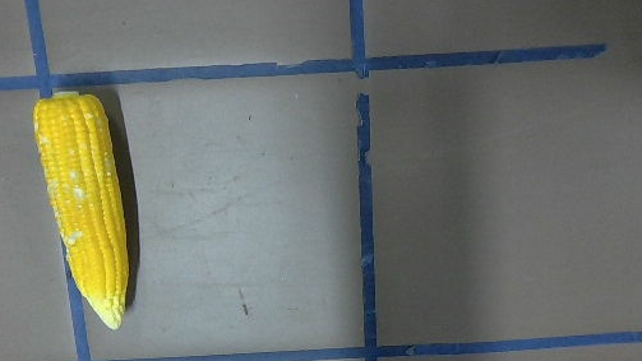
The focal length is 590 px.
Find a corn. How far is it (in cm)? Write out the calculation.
Position in the image: (70, 123)
Edges: (65, 93), (106, 324)
Span in pixels = √((106 - 65)² + (324 - 93)²) = 235 px
True span ≈ 17.9 cm
Depth = focal length × true span / span in pixels = 590 × 17.9 / 235 = 44.9 cm
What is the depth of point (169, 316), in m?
0.493
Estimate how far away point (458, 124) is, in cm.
45.7
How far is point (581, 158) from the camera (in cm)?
46.3
